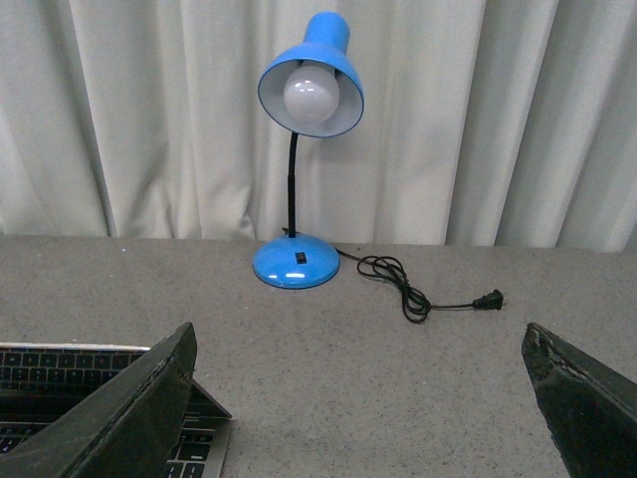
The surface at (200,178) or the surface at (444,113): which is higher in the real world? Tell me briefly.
The one that's higher is the surface at (444,113).
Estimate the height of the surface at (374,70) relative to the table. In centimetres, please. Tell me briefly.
The surface at (374,70) is 28.3 centimetres above the table.
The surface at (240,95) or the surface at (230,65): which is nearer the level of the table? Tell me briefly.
The one that's lower is the surface at (240,95).
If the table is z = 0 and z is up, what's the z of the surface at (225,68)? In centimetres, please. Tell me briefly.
The surface at (225,68) is 28.8 centimetres above the table.
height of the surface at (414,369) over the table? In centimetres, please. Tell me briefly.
Relative to the table, the height of the surface at (414,369) is 0.0 centimetres.
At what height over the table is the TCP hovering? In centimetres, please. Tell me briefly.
The tool tip's height over the table is 28.6 centimetres.
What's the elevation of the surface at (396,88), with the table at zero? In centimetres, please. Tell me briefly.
Relative to the table, the height of the surface at (396,88) is 25.9 centimetres.
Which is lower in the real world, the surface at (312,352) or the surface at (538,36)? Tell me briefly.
The one that's lower is the surface at (312,352).
